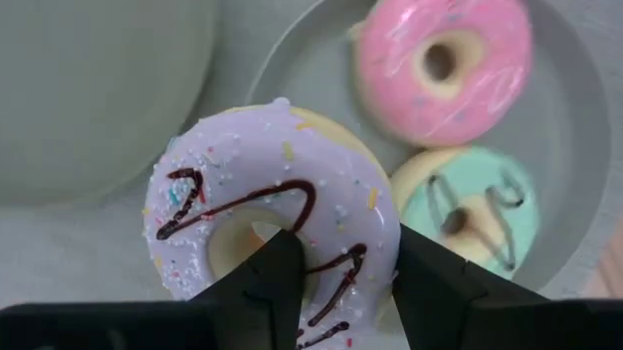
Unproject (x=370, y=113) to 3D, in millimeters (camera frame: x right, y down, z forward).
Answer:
(33, -34, 182)

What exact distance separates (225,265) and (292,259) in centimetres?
3.5

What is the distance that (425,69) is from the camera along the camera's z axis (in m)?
0.153

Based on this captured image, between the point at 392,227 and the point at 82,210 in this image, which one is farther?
the point at 82,210

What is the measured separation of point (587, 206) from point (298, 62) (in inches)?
7.06

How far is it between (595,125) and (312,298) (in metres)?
0.189

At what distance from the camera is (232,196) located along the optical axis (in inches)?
3.48

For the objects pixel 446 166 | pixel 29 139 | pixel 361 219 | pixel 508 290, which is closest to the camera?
pixel 508 290

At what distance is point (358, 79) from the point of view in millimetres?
161

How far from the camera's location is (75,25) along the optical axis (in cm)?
17.1

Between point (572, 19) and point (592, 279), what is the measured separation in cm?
15.9

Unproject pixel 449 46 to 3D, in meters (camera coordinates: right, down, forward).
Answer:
(0.065, -0.061, 0.152)

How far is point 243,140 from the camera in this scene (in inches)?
3.31

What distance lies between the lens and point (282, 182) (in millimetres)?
85

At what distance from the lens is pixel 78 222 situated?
0.620ft

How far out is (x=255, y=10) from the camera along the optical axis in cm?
17.6

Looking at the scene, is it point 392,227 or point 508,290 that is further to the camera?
point 392,227

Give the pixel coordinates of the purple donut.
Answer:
[273,230]
